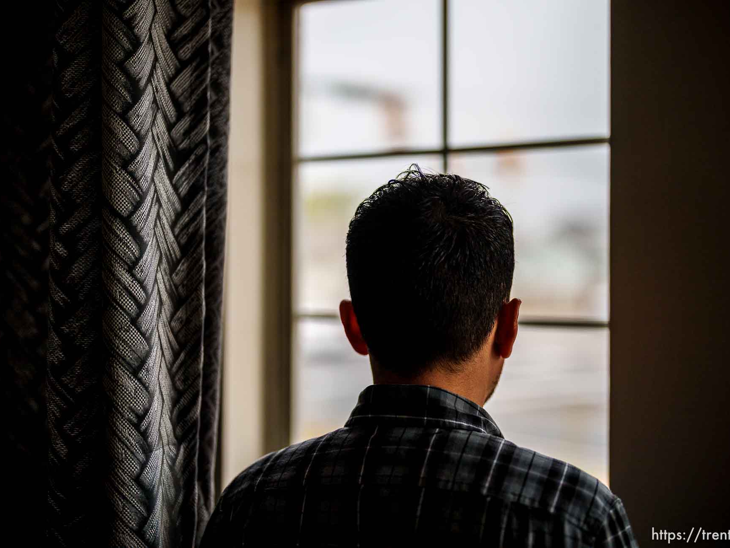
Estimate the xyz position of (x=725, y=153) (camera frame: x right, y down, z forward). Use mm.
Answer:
(579, -193, 1064)

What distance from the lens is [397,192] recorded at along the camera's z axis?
781mm

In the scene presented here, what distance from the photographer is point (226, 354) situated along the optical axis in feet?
4.65

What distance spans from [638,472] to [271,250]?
88cm

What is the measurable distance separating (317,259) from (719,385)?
84cm

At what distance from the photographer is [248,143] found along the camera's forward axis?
1471mm

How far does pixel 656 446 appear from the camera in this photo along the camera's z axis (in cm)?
112

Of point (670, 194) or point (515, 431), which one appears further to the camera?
point (515, 431)

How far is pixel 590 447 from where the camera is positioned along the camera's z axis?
1.27m

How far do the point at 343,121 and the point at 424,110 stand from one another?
0.19 metres

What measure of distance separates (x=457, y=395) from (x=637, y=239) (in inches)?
20.9

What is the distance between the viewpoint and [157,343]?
105cm

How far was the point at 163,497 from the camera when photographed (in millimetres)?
1080

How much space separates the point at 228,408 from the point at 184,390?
1.01 feet

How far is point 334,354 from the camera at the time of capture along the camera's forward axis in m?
1.49

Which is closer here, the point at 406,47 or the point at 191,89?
the point at 191,89

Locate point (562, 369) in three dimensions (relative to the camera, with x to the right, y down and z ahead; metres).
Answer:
(0.38, 0.18, 1.27)

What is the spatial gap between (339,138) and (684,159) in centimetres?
72

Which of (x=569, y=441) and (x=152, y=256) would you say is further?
(x=569, y=441)

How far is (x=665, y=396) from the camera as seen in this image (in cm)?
111

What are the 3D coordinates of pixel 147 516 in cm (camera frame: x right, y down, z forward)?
(-34, 37, 103)
